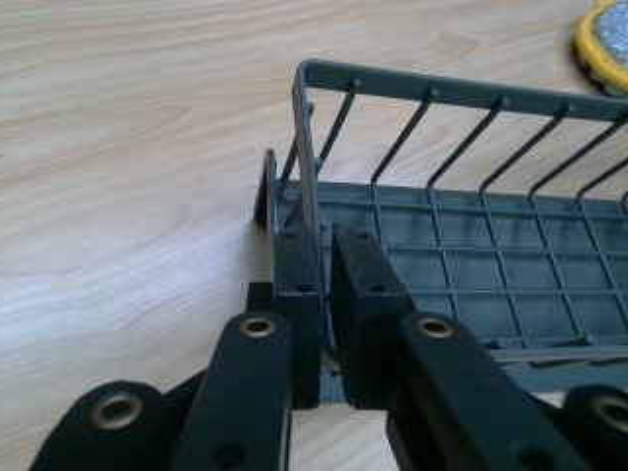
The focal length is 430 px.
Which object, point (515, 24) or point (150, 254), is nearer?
point (150, 254)

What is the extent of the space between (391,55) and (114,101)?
0.189 meters

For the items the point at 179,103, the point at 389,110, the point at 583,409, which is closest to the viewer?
the point at 583,409

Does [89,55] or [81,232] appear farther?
[89,55]

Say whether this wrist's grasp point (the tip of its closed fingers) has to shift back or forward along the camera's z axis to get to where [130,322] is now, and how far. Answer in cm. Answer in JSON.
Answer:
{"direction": "forward", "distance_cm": 6.7}

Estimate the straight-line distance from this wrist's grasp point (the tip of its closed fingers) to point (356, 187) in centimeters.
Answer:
11.2

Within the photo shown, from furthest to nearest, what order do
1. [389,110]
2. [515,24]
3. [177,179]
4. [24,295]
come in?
[515,24] > [389,110] > [177,179] > [24,295]

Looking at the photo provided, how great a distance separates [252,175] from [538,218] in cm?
15.6

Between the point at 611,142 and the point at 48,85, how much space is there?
1.226ft

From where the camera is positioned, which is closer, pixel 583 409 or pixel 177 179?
pixel 583 409

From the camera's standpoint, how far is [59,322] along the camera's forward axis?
0.567ft

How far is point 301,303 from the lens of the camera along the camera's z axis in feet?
0.255

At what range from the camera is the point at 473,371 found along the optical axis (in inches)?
2.44

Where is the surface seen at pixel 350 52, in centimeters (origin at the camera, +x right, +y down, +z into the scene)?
(2.4, -12.6, 29.5)

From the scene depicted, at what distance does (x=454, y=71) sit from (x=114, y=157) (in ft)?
0.785

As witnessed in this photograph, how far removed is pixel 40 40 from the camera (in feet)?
0.762

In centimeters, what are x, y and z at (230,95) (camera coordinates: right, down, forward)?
(-5.0, -8.4, 25.1)

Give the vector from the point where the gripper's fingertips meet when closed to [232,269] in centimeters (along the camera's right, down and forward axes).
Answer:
(-4.0, 0.9, 9.1)

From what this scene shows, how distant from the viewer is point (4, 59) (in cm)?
22.0

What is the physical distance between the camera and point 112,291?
0.605ft

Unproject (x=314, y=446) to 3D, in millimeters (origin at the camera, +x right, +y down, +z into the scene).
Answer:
(0, 90, 182)

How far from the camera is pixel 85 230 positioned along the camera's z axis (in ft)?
0.633

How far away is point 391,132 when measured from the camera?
0.272 m

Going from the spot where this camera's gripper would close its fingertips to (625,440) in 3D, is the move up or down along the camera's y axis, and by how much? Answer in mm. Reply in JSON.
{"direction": "down", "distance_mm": 17}

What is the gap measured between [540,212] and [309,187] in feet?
0.565

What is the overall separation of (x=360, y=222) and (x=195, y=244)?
3.22 inches

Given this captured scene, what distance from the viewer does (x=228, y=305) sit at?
197 millimetres
